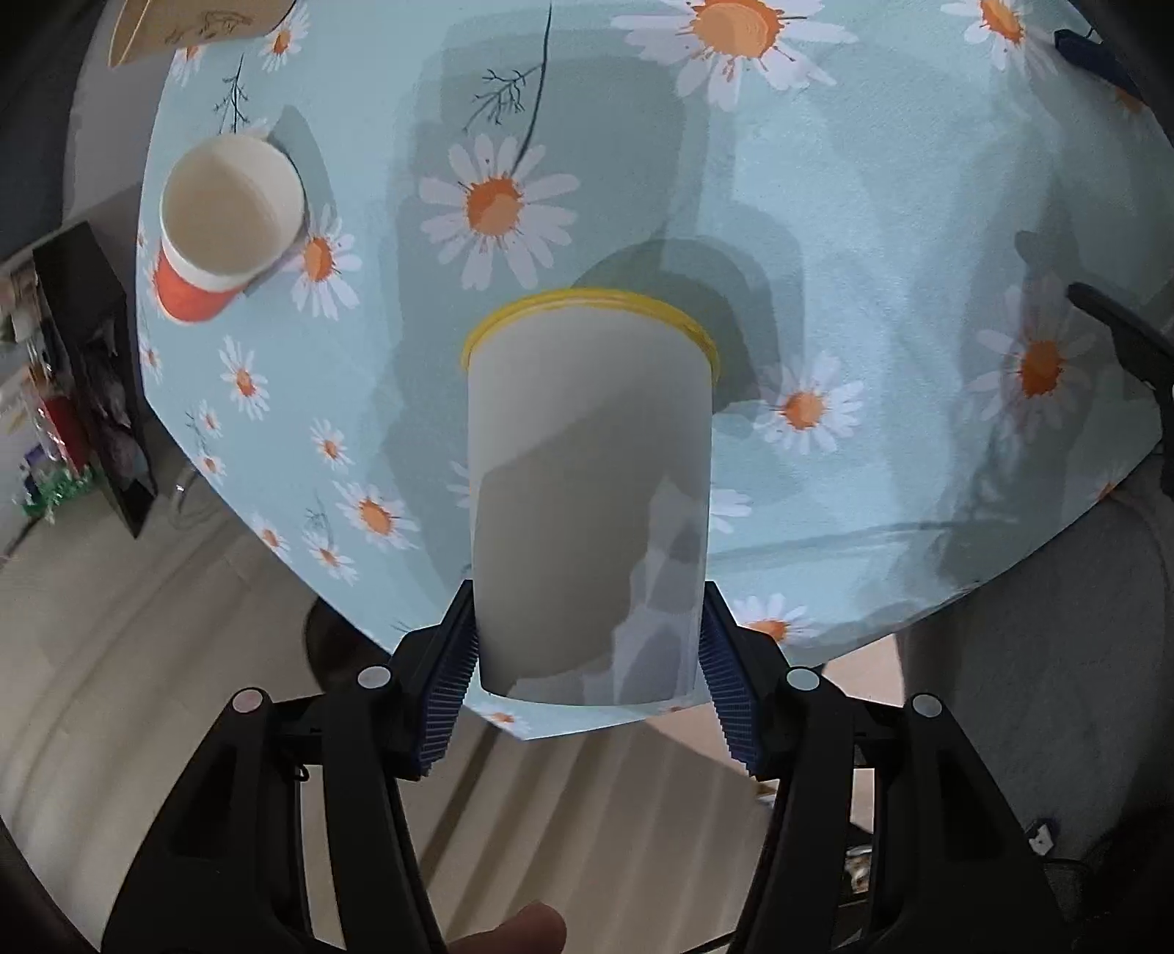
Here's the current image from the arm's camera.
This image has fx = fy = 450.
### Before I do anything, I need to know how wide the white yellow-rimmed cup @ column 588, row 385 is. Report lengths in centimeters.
Close to 5.4 cm.

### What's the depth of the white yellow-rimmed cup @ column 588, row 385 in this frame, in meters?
About 0.092 m from the camera.

